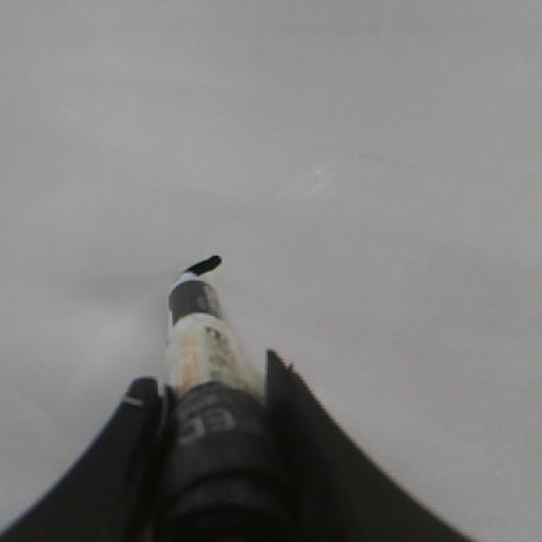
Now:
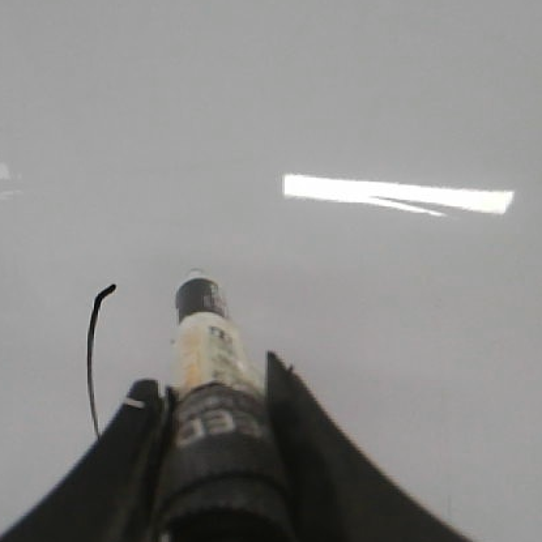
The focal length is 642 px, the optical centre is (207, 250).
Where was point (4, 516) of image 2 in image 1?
out of view
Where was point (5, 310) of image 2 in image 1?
out of view
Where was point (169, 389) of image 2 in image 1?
on the gripper
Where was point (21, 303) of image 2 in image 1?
[23, 258]
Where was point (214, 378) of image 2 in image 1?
moved
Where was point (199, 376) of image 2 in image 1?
moved
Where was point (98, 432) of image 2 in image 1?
hidden
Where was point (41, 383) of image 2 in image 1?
[64, 388]
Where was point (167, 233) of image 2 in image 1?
[316, 165]
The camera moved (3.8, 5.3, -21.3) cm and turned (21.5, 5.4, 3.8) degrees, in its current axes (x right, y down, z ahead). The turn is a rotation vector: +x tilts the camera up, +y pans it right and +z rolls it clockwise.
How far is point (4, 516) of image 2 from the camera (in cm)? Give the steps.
Same point in image 1: out of view, so can't triangulate
Depth ≈ 42.0 cm
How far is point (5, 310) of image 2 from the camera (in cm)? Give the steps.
Same point in image 1: out of view, so can't triangulate
Depth ≈ 41.4 cm
